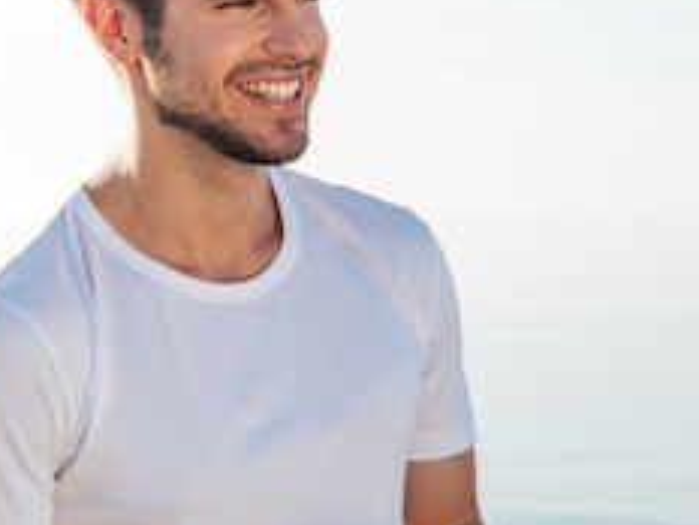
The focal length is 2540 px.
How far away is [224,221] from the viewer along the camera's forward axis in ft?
7.29

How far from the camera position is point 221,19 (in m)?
2.18

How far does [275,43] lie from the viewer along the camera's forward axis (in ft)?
7.13

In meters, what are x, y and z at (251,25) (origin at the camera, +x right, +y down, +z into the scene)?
(-0.08, -0.20, 2.18)

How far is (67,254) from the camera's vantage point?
84.3 inches

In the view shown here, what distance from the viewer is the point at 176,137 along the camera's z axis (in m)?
2.21

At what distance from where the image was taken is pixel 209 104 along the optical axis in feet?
7.16

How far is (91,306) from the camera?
6.95 ft

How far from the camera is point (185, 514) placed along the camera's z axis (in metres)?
2.13

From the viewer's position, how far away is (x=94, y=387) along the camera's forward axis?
2100mm

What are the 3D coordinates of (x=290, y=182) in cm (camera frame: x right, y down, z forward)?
(-5, -7, 235)
